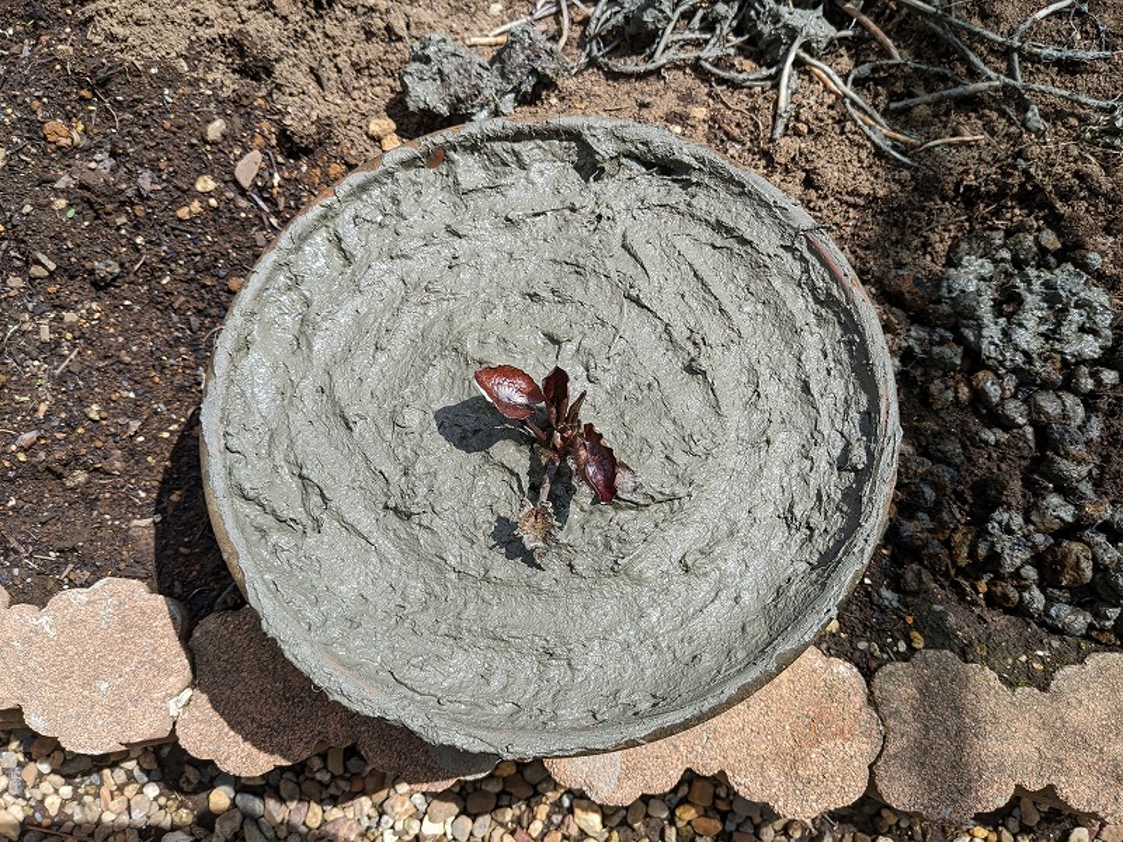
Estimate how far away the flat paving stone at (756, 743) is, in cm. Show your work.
Edges: (566, 787), (853, 667)
Real span ≈ 15.9 cm
Span in the image = √((853 − 566)² + (787 − 667)²) = 311 px
Focal length ≈ 870 px
Distance from the camera = focal length × real span / span in the image = 870 × 15.9 / 311 = 44.5 cm
